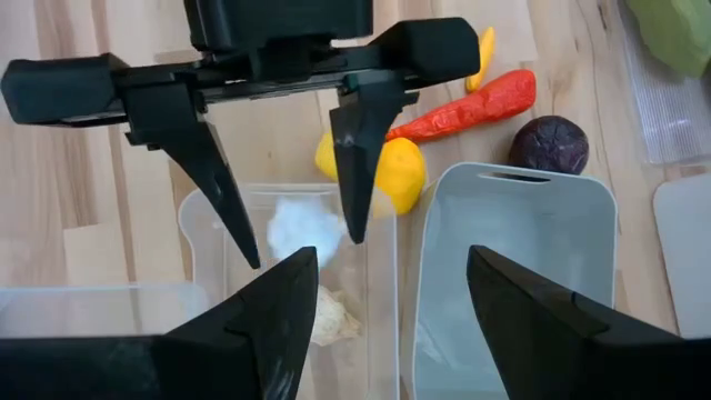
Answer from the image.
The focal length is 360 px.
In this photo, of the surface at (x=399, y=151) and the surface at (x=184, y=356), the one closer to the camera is the surface at (x=184, y=356).
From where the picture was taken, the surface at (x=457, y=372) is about 314 millimeters away.
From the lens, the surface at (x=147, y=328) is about 289 millimeters away.
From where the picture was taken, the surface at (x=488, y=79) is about 342 millimeters away.
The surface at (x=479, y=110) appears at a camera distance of 308 millimeters.
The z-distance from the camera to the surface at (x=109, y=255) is 290 millimeters.
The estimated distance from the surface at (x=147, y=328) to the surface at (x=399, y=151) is 249 millimeters.
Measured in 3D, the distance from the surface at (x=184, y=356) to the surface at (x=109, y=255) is 311 millimeters.
